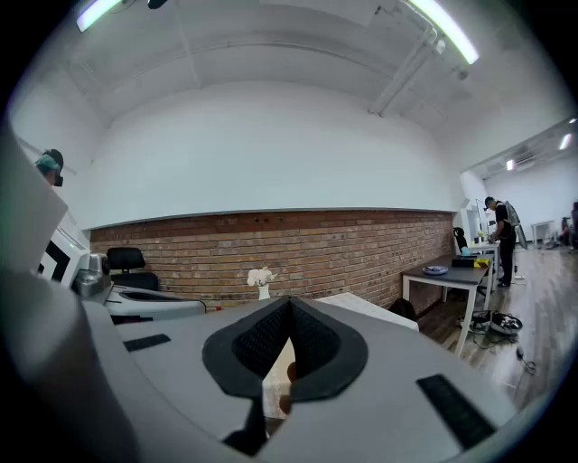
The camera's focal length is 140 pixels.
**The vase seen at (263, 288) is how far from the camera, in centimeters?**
69.4 cm

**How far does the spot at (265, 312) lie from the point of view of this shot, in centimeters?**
8.4 cm

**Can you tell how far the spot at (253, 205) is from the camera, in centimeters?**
95.2 cm

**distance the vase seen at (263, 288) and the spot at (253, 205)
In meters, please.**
0.568 m

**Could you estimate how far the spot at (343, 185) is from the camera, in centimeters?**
109.2 cm

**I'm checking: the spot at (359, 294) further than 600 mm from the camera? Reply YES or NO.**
YES

